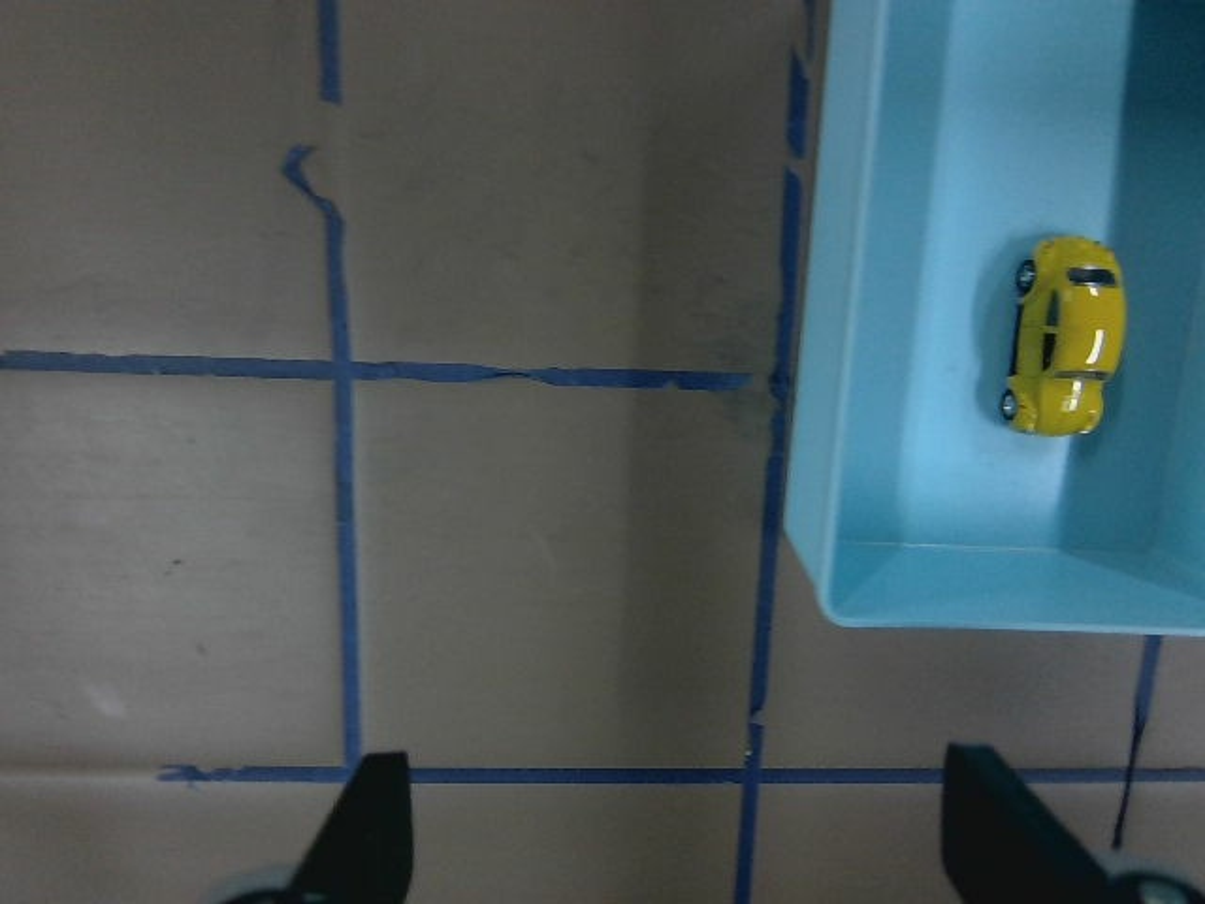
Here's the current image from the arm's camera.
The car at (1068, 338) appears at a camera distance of 45.1cm.
